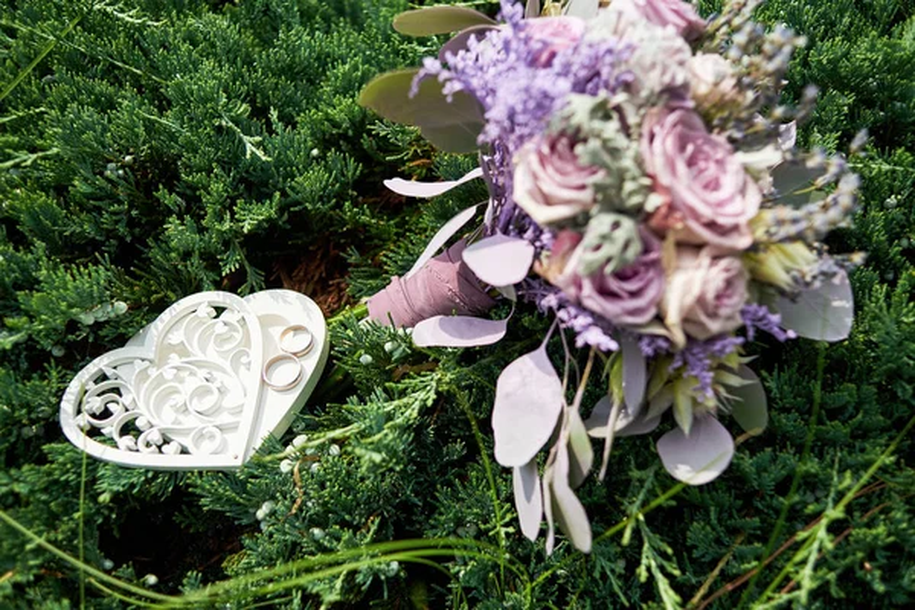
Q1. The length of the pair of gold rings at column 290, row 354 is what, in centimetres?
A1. 3.6 cm

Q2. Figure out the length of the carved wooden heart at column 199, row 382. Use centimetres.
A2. 14.2 cm

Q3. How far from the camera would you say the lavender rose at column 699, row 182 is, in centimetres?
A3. 40.1 cm

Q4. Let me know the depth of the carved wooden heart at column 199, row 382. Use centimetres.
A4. 54.4 cm

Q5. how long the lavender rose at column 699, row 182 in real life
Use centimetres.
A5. 6.1 cm

